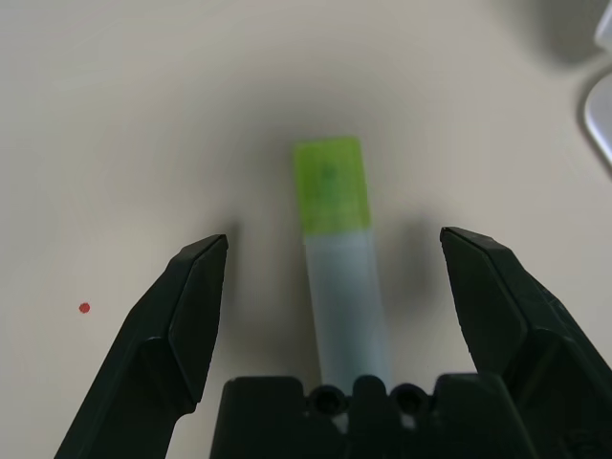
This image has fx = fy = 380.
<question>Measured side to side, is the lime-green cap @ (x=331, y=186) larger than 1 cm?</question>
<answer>yes</answer>
